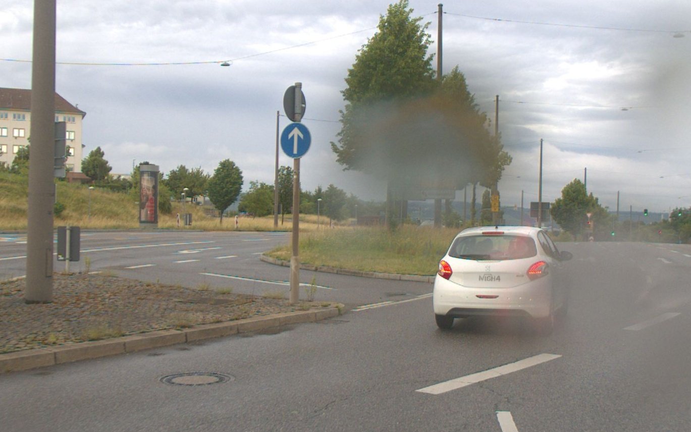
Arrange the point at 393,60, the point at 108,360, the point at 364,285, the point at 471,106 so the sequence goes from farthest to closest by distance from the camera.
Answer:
the point at 471,106
the point at 393,60
the point at 364,285
the point at 108,360

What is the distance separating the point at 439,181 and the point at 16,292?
2924cm

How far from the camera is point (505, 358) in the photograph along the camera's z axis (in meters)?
9.32

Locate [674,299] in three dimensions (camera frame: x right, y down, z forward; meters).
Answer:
(6.81, 1.65, 16.94)

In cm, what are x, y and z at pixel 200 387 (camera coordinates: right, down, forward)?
(-139, 157, 782)

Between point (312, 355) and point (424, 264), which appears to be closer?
point (312, 355)

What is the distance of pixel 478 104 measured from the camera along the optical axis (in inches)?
1924

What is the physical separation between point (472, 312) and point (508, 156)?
5041 centimetres

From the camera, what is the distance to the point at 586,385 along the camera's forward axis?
7.85m

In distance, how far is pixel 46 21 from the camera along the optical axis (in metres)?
12.5

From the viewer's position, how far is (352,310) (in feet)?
47.2

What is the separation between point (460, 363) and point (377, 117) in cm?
2508

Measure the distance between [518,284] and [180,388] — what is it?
508cm

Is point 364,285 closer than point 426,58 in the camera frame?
Yes

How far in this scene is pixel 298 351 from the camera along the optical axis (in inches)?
382

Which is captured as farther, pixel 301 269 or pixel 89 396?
pixel 301 269

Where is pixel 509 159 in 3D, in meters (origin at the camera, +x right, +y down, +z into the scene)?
(12.05, -3.97, 59.99)

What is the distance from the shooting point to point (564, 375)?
27.5 ft

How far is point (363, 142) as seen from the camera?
3462 cm

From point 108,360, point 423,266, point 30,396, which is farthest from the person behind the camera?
point 423,266

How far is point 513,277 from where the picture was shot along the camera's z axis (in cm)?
1084

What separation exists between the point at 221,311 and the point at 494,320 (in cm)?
413

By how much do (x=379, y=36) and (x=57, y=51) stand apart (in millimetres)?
23615
